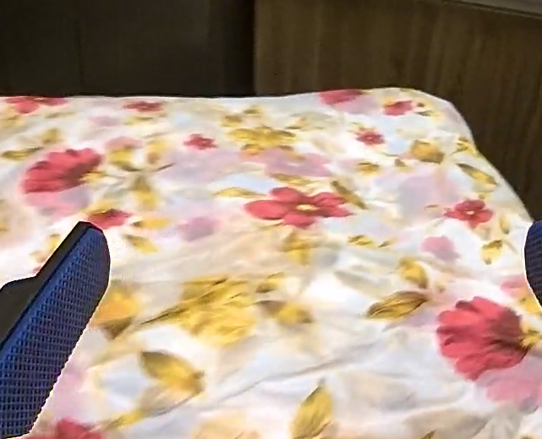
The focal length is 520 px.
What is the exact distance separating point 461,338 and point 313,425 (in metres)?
0.110

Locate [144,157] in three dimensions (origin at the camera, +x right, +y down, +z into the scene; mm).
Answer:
(-115, -53, 457)

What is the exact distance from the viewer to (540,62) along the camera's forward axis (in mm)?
798

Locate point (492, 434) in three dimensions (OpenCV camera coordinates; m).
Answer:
(0.114, 0.125, 0.248)

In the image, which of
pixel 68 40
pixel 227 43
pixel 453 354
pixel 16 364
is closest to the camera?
pixel 16 364

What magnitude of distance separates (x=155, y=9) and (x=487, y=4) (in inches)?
24.75

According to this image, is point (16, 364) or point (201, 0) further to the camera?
point (201, 0)

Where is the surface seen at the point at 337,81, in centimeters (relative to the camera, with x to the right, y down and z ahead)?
(13.2, -27.3, 98.9)

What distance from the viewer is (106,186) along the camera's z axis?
0.420 metres

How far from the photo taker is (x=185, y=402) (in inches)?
10.56

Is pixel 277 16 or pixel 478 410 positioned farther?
pixel 277 16

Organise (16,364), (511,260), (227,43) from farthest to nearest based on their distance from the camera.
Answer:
(227,43) > (511,260) > (16,364)

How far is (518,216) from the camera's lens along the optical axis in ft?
1.359

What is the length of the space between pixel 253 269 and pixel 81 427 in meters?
0.157

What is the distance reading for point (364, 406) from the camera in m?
0.266

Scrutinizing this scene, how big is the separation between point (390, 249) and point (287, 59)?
72.9 cm

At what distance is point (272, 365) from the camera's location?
0.943ft

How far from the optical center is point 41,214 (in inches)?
14.96

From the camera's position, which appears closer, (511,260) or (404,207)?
(511,260)

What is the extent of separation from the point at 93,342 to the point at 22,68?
1.162 meters

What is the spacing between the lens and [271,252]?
36.2 cm

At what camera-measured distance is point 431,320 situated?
316 mm

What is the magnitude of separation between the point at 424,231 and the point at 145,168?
0.794ft
